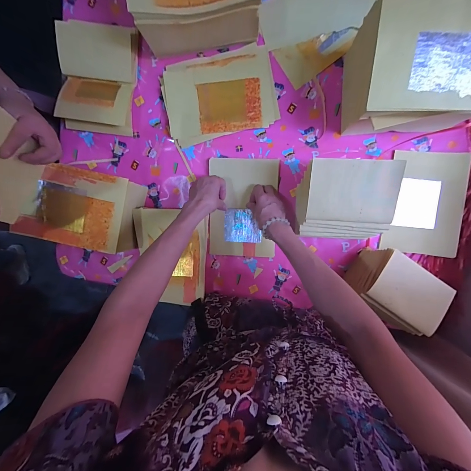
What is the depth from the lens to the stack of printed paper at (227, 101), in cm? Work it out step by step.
Edge pixels: (165, 107), (273, 80)
Physical span across the view ≈ 25.3 cm
Span in the image = √((273 - 165)² + (107 - 80)²) = 111 px
Focal length ≈ 240 px
Depth = focal length · physical span / span in the image = 240 · 25.3 / 111 = 54.7 cm
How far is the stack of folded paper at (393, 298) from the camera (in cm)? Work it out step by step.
Edge pixels: (353, 259), (442, 321)
Physical span across the view ≈ 24.0 cm
Span in the image = √((442 - 353)² + (321 - 259)²) = 108 px
Depth = focal length · physical span / span in the image = 240 · 24.0 / 108 = 53.3 cm
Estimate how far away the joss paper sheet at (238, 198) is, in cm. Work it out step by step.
Edge pixels: (245, 158), (245, 257)
Physical span across the view ≈ 23.8 cm
Span in the image = 257 - 158 = 99 px
Depth = focal length · physical span / span in the image = 240 · 23.8 / 99 = 57.7 cm
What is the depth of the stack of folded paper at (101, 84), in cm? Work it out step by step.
Edge pixels: (96, 23), (96, 132)
Physical span across the view ≈ 24.2 cm
Span in the image = 132 - 23 = 109 px
Depth = focal length · physical span / span in the image = 240 · 24.2 / 109 = 53.3 cm
